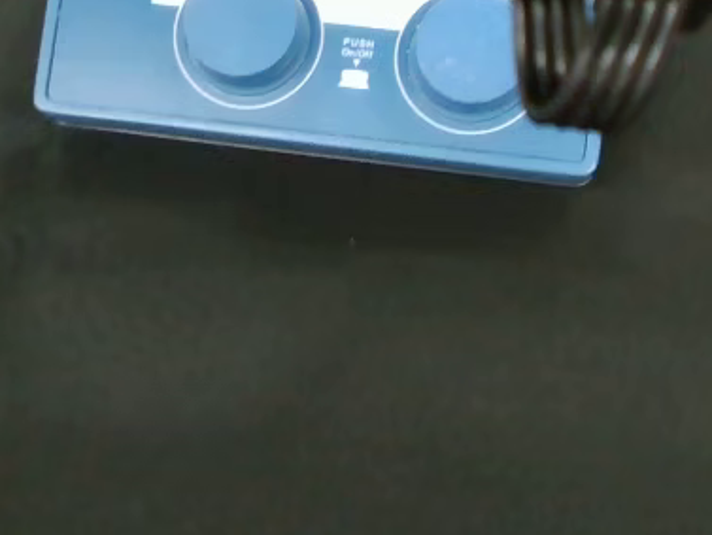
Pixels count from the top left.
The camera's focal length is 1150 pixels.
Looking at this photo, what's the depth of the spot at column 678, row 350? 12.1 inches from the camera.
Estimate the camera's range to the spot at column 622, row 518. It's about 11.3 inches away.
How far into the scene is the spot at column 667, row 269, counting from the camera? 12.6 inches, roughly.
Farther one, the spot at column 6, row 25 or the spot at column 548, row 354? The spot at column 6, row 25.
